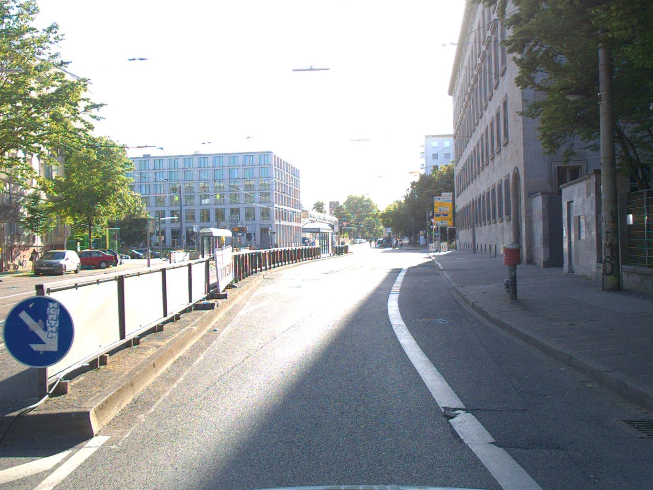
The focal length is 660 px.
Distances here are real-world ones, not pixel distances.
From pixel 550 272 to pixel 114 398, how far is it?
801 inches

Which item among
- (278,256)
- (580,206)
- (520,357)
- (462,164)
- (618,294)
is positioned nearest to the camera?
(520,357)

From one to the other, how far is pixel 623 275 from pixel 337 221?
180 feet

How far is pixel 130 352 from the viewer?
319 inches

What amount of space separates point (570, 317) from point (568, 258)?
539 inches

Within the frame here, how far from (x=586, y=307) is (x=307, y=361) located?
6567 mm

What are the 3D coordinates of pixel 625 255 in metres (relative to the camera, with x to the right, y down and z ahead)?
(8.61, 0.28, 18.81)

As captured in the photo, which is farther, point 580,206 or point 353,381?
point 580,206

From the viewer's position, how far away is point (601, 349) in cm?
823

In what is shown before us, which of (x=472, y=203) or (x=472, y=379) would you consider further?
(x=472, y=203)

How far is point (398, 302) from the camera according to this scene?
16.0 metres

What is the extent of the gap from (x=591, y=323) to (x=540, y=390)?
3.99 meters

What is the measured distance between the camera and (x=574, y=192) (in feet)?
75.4

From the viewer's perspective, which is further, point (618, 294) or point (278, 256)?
point (278, 256)

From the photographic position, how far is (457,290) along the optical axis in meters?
19.5

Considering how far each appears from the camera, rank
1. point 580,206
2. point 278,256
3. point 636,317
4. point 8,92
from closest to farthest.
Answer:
point 636,317 → point 580,206 → point 8,92 → point 278,256

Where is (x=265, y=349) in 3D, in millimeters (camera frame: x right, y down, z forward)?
(-868, 1429, 9485)

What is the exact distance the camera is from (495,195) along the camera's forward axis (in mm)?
42843

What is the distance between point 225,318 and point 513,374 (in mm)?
6834

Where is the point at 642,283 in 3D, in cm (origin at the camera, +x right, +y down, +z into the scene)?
(767, 89, 1583)

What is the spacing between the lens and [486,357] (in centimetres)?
884

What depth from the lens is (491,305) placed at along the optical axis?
13959 mm

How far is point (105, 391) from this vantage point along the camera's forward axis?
18.5 ft
